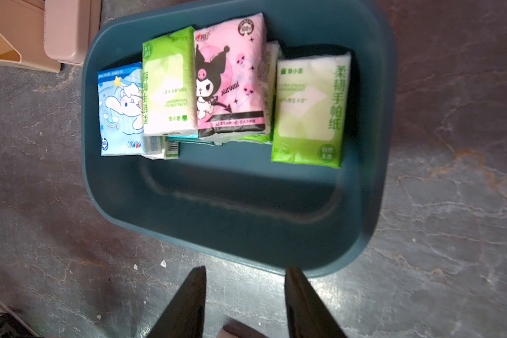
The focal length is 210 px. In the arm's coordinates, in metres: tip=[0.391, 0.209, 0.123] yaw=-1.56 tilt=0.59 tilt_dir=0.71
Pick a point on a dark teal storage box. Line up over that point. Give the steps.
Dark teal storage box: pixel (268, 215)
Where the gripper would land: (287, 219)
Gap right in the image ~ -0.019 m
Gap up in the image ~ 0.000 m
Image right, in the arm's axes = (cos(yaw), sin(yaw)) = (cos(-1.56), sin(-1.56)) = (0.011, -1.000)
Image up, in the arm's axes = (-sin(yaw), cos(yaw)) = (1.000, 0.011)
Move = gap right * image right + gap up * image up = -0.019 * (0.011, -1.000) + 0.000 * (1.000, 0.011) = (0.000, 0.019) m
Goal = tip + move = (0.391, 0.209) + (0.000, 0.019) = (0.391, 0.228) m
Length of the move = sqrt(0.000**2 + 0.019**2) = 0.019 m
Already lined up (within 0.02 m)? 0.019 < 0.02, so yes
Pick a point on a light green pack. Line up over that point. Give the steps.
Light green pack: pixel (312, 78)
Where the gripper would land: (287, 219)
Gap right in the image ~ 0.021 m
Gap up in the image ~ 0.104 m
Image right, in the arm's axes = (cos(yaw), sin(yaw)) = (cos(-1.56), sin(-1.56)) = (0.011, -1.000)
Image up, in the arm's axes = (-sin(yaw), cos(yaw)) = (1.000, 0.011)
Move = gap right * image right + gap up * image up = 0.021 * (0.011, -1.000) + 0.104 * (1.000, 0.011) = (0.104, -0.020) m
Goal = tip + move = (0.391, 0.209) + (0.104, -0.020) = (0.495, 0.189) m
Length of the move = sqrt(0.104**2 + (-0.020)**2) = 0.106 m
Already lined up (within 0.02 m)? 0.106 >= 0.02, so no
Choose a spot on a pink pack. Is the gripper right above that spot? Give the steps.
Pink pack: pixel (228, 44)
Where the gripper would land: (287, 219)
Gap right in the image ~ -0.031 m
Gap up in the image ~ 0.122 m
Image right, in the arm's axes = (cos(yaw), sin(yaw)) = (cos(-1.56), sin(-1.56)) = (0.011, -1.000)
Image up, in the arm's axes = (-sin(yaw), cos(yaw)) = (1.000, 0.011)
Move = gap right * image right + gap up * image up = -0.031 * (0.011, -1.000) + 0.122 * (1.000, 0.011) = (0.122, 0.032) m
Goal = tip + move = (0.391, 0.209) + (0.122, 0.032) = (0.513, 0.241) m
Length of the move = sqrt(0.122**2 + 0.032**2) = 0.126 m
Lined up (within 0.02 m)? 0.126 >= 0.02, so no
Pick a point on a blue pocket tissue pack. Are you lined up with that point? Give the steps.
Blue pocket tissue pack: pixel (119, 82)
Where the gripper would land: (287, 219)
Gap right in the image ~ -0.136 m
Gap up in the image ~ 0.110 m
Image right, in the arm's axes = (cos(yaw), sin(yaw)) = (cos(-1.56), sin(-1.56)) = (0.011, -1.000)
Image up, in the arm's axes = (-sin(yaw), cos(yaw)) = (1.000, 0.011)
Move = gap right * image right + gap up * image up = -0.136 * (0.011, -1.000) + 0.110 * (1.000, 0.011) = (0.109, 0.137) m
Goal = tip + move = (0.391, 0.209) + (0.109, 0.137) = (0.500, 0.346) m
Length of the move = sqrt(0.109**2 + 0.137**2) = 0.175 m
Lined up (within 0.02 m)? 0.175 >= 0.02, so no
